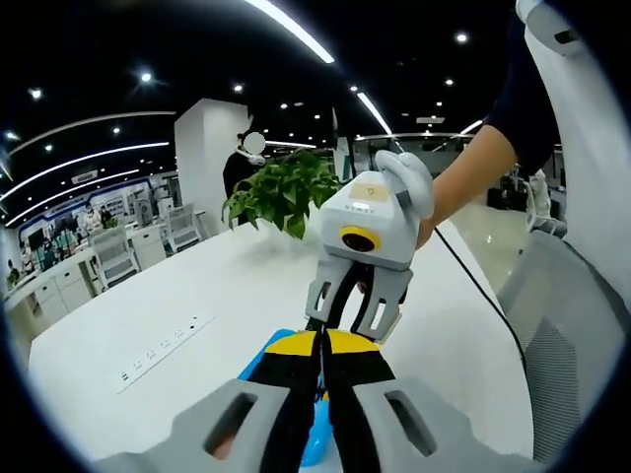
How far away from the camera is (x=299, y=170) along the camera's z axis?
0.653 meters

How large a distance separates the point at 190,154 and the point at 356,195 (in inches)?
149.55

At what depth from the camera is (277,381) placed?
0.059 meters

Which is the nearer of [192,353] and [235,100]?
[192,353]

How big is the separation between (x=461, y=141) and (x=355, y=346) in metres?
6.682

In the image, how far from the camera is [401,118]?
4793mm

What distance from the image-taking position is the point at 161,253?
1.971m

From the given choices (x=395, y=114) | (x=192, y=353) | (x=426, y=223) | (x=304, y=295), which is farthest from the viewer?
(x=395, y=114)

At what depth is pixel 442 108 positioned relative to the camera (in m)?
3.958

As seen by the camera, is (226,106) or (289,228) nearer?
(289,228)

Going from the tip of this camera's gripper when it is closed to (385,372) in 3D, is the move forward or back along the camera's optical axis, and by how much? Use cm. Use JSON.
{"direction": "back", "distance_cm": 5.3}

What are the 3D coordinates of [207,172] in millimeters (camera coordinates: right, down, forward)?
(-1761, -1005, 2816)

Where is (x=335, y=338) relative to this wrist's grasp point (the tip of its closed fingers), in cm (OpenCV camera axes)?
(0.4, -0.8, -2.1)

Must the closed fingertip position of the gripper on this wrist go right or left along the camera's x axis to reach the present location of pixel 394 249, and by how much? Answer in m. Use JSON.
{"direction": "right", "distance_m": 0.048}

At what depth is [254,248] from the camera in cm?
79.6

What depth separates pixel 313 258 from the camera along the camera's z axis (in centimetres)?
64.3

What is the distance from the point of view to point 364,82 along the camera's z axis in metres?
3.158

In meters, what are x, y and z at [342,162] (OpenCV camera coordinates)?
(0.224, -0.738, 1.952)

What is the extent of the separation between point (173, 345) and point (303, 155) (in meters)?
0.657

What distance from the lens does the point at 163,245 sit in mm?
2012

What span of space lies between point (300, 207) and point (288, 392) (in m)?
0.598

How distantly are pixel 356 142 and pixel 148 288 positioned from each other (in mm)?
6004

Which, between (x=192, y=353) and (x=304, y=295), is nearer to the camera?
(x=192, y=353)

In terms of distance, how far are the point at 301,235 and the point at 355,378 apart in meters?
0.586

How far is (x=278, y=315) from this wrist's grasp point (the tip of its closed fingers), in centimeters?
29.8

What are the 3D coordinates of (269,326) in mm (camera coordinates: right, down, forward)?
(-94, 167, 355)

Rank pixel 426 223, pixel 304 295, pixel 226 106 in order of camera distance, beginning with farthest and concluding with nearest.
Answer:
pixel 226 106
pixel 304 295
pixel 426 223
